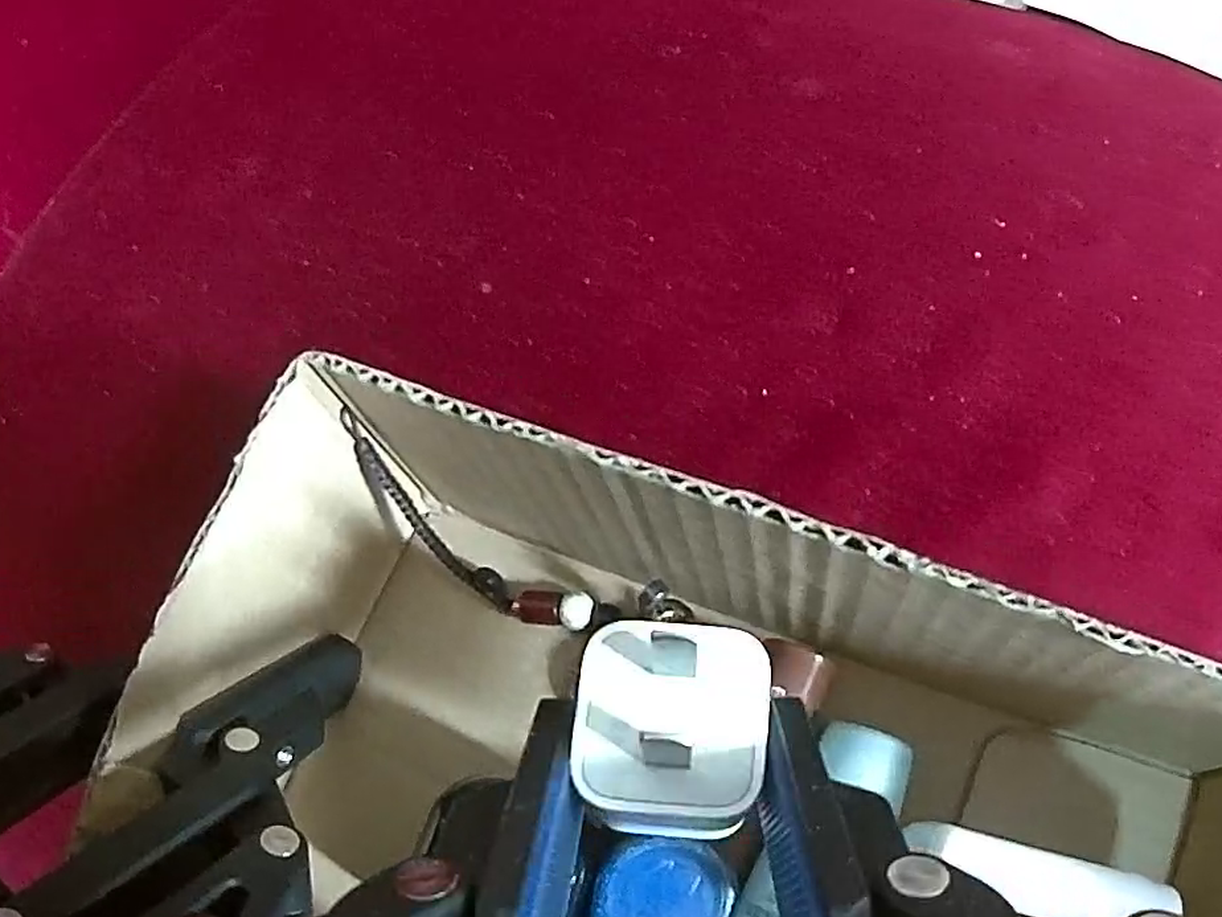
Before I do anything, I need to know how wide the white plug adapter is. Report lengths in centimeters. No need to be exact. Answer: 3cm
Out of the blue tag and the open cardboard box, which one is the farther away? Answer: the blue tag
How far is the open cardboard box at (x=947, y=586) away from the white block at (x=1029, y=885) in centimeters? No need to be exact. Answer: 5cm
